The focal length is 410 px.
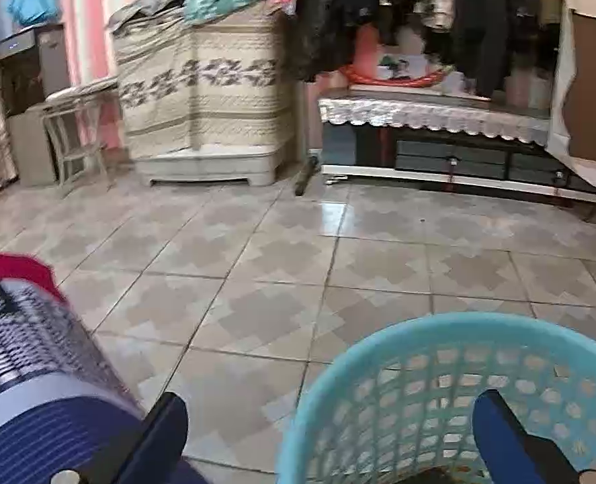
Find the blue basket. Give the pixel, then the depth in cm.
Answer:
(322, 419), 20.6 cm

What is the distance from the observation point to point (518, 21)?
1295 millimetres

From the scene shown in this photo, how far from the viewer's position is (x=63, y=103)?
2.047m

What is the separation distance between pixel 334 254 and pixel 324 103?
755mm

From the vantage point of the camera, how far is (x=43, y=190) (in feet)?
7.234

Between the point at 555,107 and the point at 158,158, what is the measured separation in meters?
1.740

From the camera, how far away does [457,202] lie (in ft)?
5.585

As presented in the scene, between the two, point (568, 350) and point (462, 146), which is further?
point (462, 146)

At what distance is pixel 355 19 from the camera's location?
1.536m

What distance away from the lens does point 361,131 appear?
5.853 ft

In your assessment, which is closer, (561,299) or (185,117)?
(561,299)

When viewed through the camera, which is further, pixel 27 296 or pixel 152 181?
pixel 152 181

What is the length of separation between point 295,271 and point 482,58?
1089 millimetres

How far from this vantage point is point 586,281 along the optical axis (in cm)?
114.7

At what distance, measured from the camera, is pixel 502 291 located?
1.119m

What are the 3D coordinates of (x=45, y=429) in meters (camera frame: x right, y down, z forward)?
(-0.143, 0.099, 0.182)

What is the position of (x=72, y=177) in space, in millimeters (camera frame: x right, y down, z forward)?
(-1397, -429, 2287)

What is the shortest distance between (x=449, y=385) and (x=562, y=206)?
183.7cm
